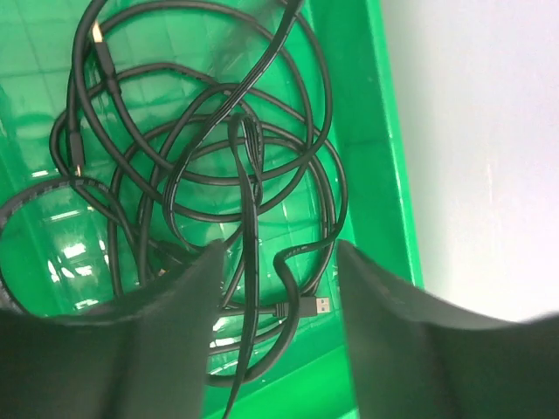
[INFO] range to the teal bin near (53, 246) from gripper tips: 0.140 m
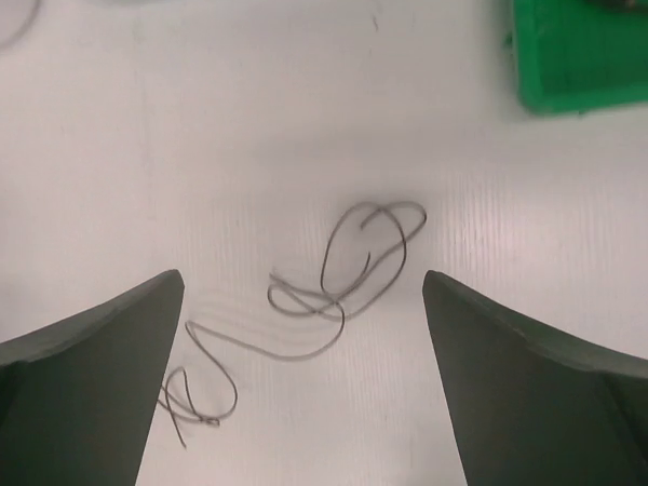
[INFO] range to the green tray near (581, 53) from gripper tips: 0.291 m
